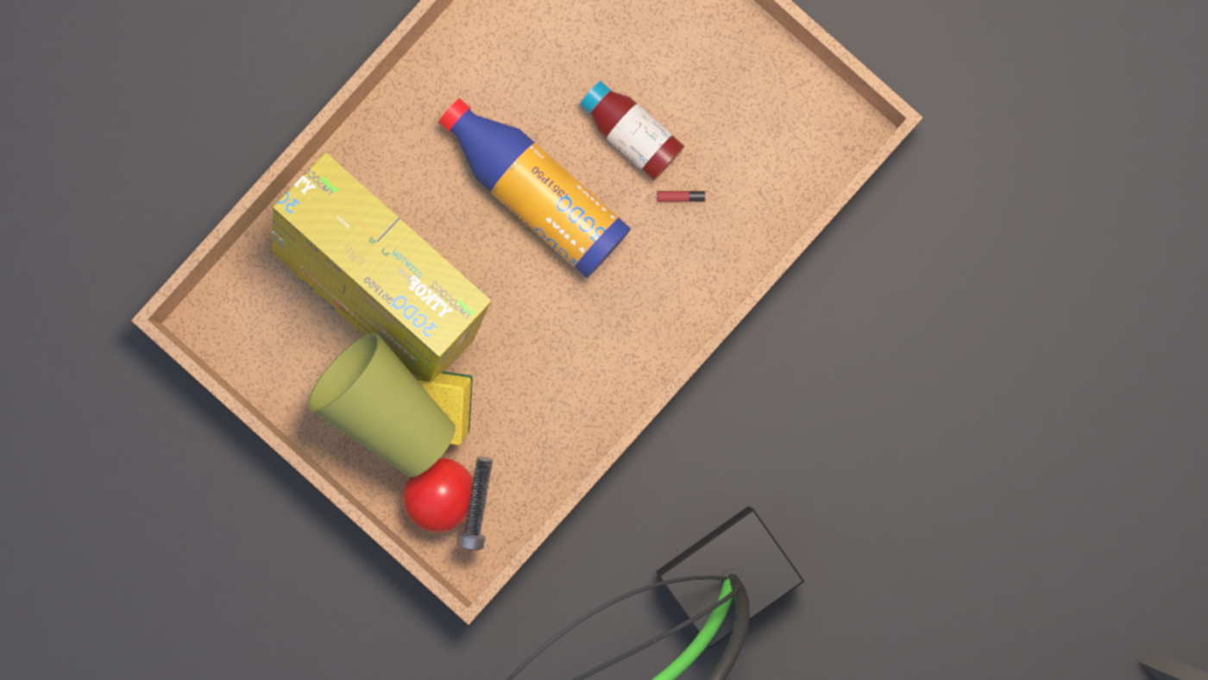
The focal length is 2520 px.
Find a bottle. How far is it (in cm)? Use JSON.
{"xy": [632, 129], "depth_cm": 226.0}
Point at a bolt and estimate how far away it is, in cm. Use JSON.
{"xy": [476, 506], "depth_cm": 223.0}
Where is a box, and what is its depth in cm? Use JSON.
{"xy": [375, 269], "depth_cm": 211.9}
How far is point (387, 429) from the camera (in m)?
2.168
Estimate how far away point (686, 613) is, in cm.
220.5
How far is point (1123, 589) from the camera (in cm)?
228.9
